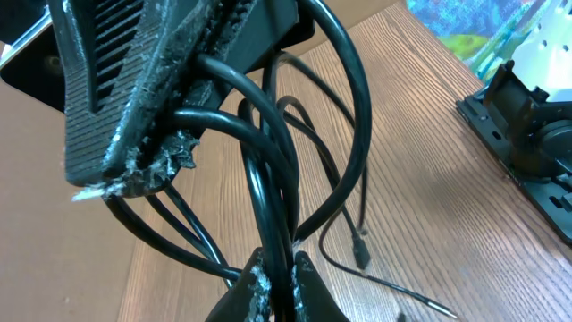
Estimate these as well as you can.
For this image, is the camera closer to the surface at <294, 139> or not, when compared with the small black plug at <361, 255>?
No

